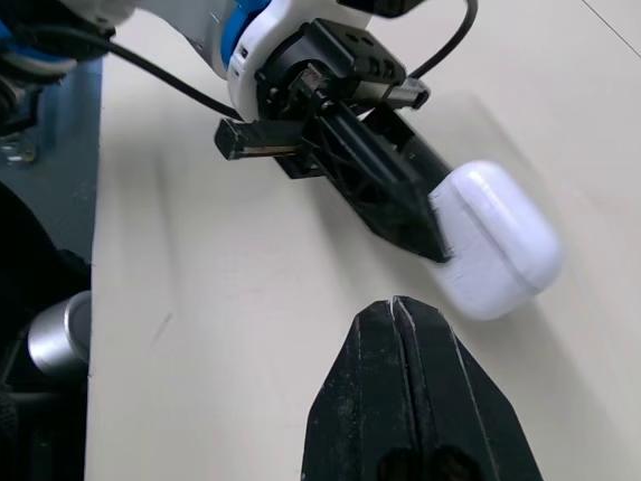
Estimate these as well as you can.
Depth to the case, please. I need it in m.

0.137 meters

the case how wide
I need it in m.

0.039 meters

